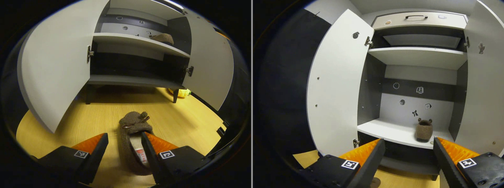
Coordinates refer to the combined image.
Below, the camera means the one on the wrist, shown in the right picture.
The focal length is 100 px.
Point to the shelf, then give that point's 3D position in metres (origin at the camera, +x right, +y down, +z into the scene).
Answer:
(394, 131), at (0.073, 0.222, 0.482)

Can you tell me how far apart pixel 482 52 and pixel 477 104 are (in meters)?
0.185

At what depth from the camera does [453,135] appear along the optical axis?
1.172ft

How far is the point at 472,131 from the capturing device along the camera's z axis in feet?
0.573

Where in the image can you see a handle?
[416, 17]

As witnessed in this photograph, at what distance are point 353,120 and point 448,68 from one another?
2.119ft

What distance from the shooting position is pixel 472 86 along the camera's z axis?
9.14 inches

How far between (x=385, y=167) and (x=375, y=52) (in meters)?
0.791

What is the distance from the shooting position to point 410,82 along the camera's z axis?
63.2 cm

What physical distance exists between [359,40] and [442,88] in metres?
0.570

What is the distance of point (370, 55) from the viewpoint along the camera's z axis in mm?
537

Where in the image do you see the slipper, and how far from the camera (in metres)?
(424, 130), 0.371 metres

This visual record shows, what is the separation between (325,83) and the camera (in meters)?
0.330

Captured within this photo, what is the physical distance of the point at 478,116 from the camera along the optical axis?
165 mm

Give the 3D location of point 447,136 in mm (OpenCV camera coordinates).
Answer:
(343, 261, 390)

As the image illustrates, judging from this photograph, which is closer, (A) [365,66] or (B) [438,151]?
(B) [438,151]

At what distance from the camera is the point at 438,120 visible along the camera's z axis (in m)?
0.534

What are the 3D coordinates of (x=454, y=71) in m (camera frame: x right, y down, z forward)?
(0.475, -0.174, 0.490)

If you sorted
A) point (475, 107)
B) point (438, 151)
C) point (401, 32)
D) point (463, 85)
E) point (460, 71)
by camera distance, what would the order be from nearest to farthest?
point (438, 151) → point (475, 107) → point (463, 85) → point (460, 71) → point (401, 32)

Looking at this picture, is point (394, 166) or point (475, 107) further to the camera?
point (394, 166)
